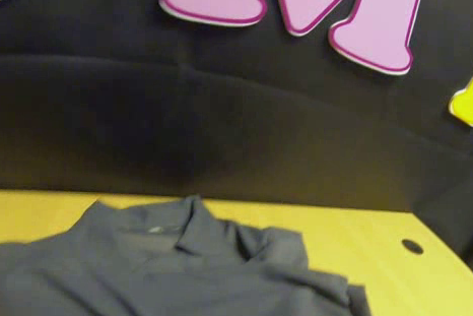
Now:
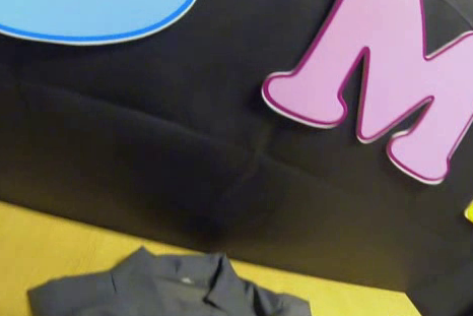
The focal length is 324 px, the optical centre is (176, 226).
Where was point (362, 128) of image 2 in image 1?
[291, 20]
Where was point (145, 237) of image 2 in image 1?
[110, 192]
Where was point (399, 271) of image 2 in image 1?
[397, 187]
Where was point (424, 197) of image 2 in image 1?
[396, 92]
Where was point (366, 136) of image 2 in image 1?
[300, 28]
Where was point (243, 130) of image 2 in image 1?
[157, 46]
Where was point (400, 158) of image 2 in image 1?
[349, 48]
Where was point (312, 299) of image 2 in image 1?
[304, 230]
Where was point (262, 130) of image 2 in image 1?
[178, 42]
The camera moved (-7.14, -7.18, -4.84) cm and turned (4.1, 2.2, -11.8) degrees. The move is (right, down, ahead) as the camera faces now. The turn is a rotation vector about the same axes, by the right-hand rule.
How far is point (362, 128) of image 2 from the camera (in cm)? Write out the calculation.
In image 1: (291, 20)
Lens distortion: too large to triangulate
Depth ~ 36.9 cm
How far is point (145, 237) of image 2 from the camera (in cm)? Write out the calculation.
In image 1: (110, 192)
Lens distortion: too large to triangulate
Depth ~ 53.6 cm
